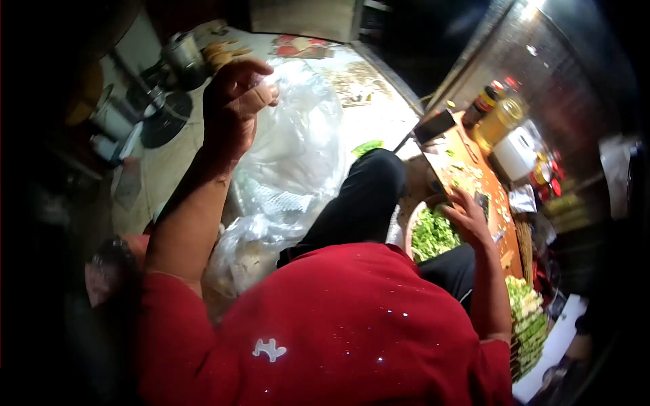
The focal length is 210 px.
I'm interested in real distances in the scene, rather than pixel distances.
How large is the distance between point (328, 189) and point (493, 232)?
0.699 meters

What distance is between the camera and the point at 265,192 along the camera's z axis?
673 mm

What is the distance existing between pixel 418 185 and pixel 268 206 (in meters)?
0.667

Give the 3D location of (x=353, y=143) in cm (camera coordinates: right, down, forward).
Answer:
(11.9, -23.4, 92.8)

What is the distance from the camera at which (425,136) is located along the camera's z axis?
0.677m

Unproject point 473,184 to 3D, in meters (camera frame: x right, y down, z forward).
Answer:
(0.562, -0.040, 0.659)

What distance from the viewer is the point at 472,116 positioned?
0.681 metres

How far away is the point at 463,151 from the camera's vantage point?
2.268 ft

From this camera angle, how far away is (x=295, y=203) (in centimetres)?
70.5

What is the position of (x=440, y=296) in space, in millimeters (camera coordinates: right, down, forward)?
(148, 133, 221)

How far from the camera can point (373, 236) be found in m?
0.475

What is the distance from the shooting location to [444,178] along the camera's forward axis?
2.201 ft

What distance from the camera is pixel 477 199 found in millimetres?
638

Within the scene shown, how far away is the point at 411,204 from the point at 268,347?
0.881 metres

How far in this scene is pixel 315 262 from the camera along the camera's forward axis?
10.52 inches
